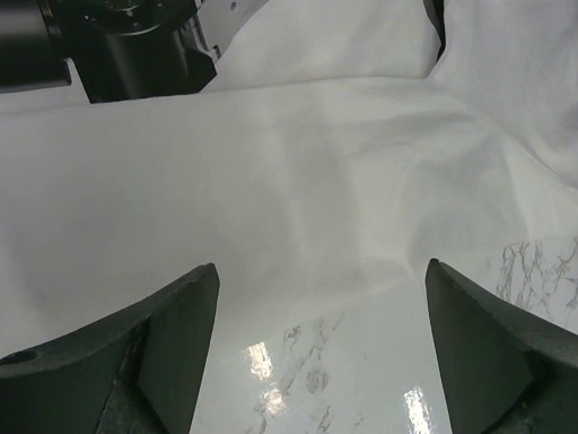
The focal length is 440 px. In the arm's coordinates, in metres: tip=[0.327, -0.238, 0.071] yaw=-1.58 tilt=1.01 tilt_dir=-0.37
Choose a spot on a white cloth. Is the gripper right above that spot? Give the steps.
White cloth: pixel (322, 190)
Where the gripper would land: (255, 264)
Gap right in the picture ≈ 0.035 m
Gap up in the picture ≈ 0.035 m
Picture right, in the arm's axes = (cos(yaw), sin(yaw)) = (cos(-1.58), sin(-1.58)) = (-0.009, -1.000)
Picture up, in the arm's axes = (-sin(yaw), cos(yaw)) = (1.000, -0.009)
Move = gap right × picture right + gap up × picture up = 0.035 × (-0.009, -1.000) + 0.035 × (1.000, -0.009) = (0.035, -0.035) m
Target = tip + move = (0.327, -0.238) + (0.035, -0.035) = (0.362, -0.273) m
Distance to move = √(0.035² + (-0.035)²) = 0.049 m
Lined up (within 0.02 m)? 0.049 ≥ 0.02, so no
